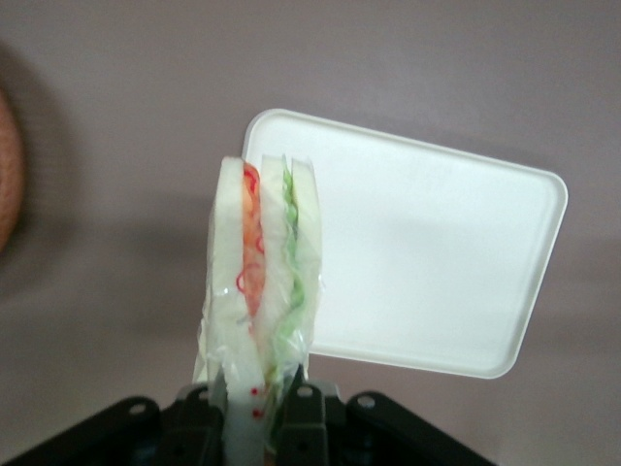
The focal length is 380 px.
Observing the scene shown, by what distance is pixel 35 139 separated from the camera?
38.8cm

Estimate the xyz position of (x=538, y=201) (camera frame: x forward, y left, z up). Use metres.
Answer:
(0.450, -0.270, 0.044)

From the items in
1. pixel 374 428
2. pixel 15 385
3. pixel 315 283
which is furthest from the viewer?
pixel 15 385

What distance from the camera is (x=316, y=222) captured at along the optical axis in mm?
145

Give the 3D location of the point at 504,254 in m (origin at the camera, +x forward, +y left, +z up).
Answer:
(0.458, -0.234, -0.021)

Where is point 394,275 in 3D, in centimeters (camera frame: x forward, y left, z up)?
(44.9, -9.7, -4.4)

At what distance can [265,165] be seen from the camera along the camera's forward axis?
158 mm

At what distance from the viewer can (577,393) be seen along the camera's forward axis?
508mm

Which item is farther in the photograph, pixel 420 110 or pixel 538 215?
pixel 538 215

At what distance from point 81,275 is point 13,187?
0.114 metres

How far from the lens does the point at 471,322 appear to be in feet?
1.547

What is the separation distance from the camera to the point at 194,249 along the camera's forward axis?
16.72 inches

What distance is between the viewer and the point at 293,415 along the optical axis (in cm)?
10.4

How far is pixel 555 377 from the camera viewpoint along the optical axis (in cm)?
49.9

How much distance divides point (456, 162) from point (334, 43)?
18.9 cm

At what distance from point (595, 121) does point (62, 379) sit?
2.279 feet

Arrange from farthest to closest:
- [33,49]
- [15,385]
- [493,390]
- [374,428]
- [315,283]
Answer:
[493,390] → [15,385] → [33,49] → [315,283] → [374,428]

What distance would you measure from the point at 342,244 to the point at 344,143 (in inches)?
4.46

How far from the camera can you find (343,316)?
453mm

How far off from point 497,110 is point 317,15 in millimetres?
225

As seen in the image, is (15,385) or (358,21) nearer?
(358,21)

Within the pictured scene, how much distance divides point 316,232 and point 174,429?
0.079 meters
